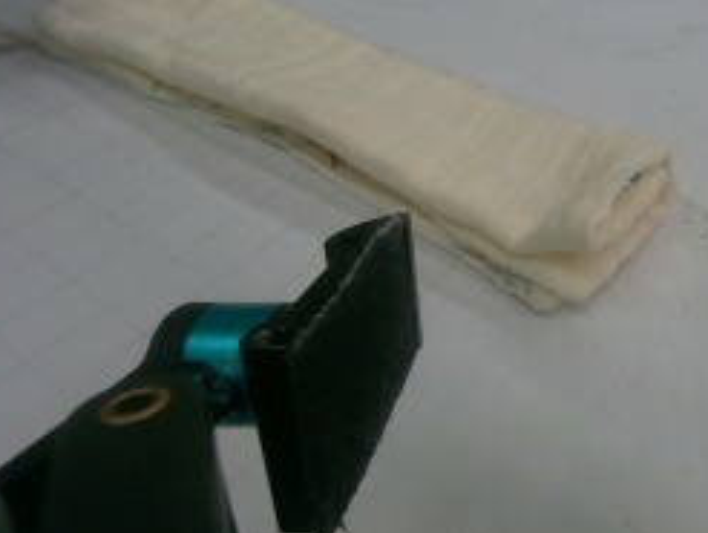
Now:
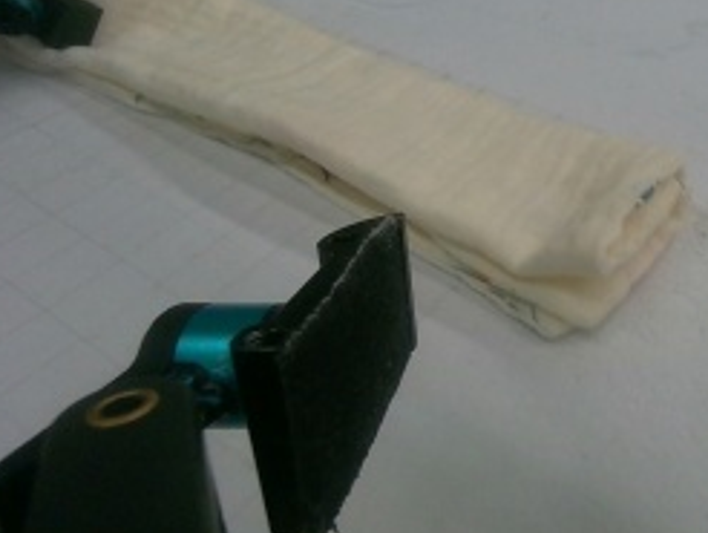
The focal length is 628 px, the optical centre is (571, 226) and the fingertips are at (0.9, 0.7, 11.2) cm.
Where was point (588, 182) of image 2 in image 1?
[581, 168]
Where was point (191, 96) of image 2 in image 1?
[209, 82]
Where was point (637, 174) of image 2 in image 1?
[626, 160]
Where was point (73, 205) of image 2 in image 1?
[94, 186]
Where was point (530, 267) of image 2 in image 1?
[526, 245]
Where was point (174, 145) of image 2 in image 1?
[189, 132]
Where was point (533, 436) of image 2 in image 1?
[525, 399]
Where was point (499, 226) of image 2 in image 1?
[498, 207]
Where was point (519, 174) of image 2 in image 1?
[517, 160]
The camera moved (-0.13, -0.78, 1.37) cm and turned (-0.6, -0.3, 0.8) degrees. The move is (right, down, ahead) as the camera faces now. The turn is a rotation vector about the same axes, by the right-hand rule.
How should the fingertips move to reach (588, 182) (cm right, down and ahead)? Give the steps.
Same point in image 1: (581, 168)
Lens distortion: small
Corrected for the turn = (581, 168) rotated by (0.6, 0.3, -0.8) degrees = (583, 161)
Shift in y = 161 - 182 = -21 px
Pixels from centre = 161 - 226 = -65 px
Depth = (focal length * move down - pixels from centre * move ahead) / shift = (628 * (-0.78) - (-65) * 1.37) / (-21) = (-489.84 - (-89.05)) / (-21) = -400.79 / (-21) = 19.1 cm
Right of the camera = (x - centre x) * depth / focal length = (588 - 571) * 19.1 / 628 = 0.5 cm
Down from the camera = (y - centre y) * depth / focal length = (182 - 226) * 19.1 / 628 = -1.3 cm
Offset = (right, down, depth) - fingertips = (0.5, -1.3, 19.1) - (0.9, 0.7, 11.2) = (-0.4, -2.0, 7.9) cm
Is that point where the fingertips would close? no
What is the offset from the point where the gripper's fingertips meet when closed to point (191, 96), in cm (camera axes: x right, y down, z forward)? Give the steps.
Same point in image 1: (209, 82)
Lens distortion: small
Corrected for the turn = (209, 82) rotated by (0.6, 0.3, -0.8) degrees = (210, 81)
Shift in x = 210 - 191 = 19 px
Pixels from centre = 210 - 571 = -361 px
Depth = (focal length * move right - pixels from centre * move ahead) / shift = (628 * (-0.13) - (-361) * 1.37) / 19 = (-81.64 - (-494.57)) / 19 = 412.93 / 19 = 21.7 cm
Right of the camera: about -13.3 cm
Down from the camera: about -4.5 cm
Offset = (right, down, depth) - fingertips = (-13.3, -4.5, 21.7) - (0.9, 0.7, 11.2) = (-14.2, -5.2, 10.5) cm
Is that point where the fingertips would close? no
